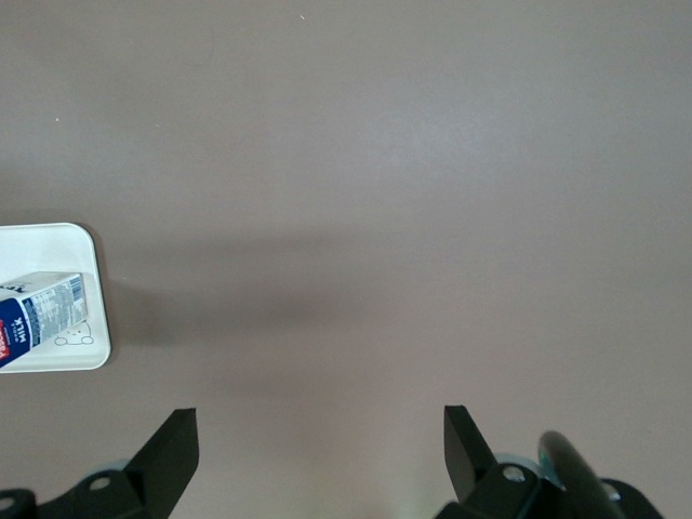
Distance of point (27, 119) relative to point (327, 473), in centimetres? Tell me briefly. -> Looks like 66.9 cm.
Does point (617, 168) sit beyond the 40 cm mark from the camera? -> Yes
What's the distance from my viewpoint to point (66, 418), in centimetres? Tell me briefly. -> Maybe 65.3 cm.
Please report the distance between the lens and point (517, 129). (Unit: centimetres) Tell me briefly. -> 54.3 cm or so.
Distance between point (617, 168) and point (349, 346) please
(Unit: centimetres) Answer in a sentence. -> They're about 43.6 cm apart.
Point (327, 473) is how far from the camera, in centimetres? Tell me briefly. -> About 65.2 cm.
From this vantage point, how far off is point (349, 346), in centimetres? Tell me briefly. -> Somewhere near 61.0 cm.
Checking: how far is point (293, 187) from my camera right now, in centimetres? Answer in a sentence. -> It's 57.0 cm away.
